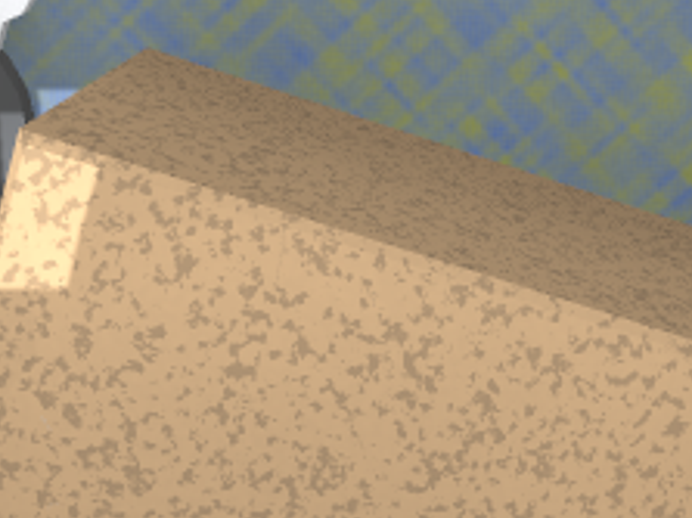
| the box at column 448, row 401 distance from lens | 3 in |
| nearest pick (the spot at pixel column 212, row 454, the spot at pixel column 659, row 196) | the spot at pixel column 212, row 454 |
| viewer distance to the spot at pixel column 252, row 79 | 5 in |
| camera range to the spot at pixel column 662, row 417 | 3 in |
